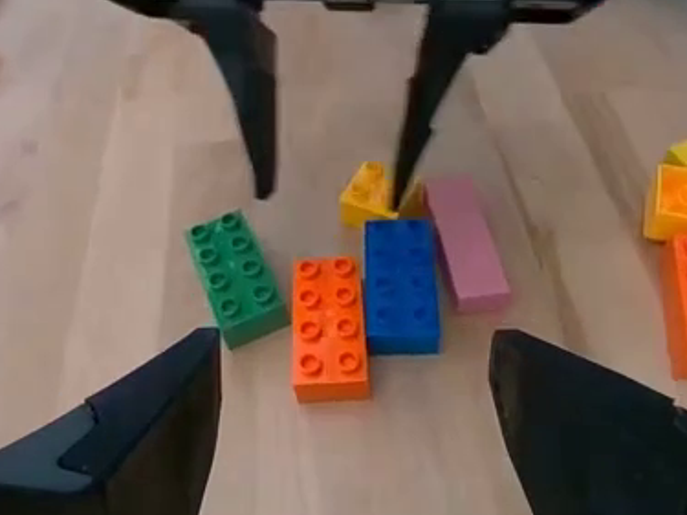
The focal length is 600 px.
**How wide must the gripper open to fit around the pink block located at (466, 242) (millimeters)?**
26mm

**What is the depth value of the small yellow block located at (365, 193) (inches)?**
11.9in

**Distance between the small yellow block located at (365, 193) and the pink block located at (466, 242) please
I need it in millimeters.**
56mm

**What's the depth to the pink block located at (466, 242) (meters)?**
0.285m

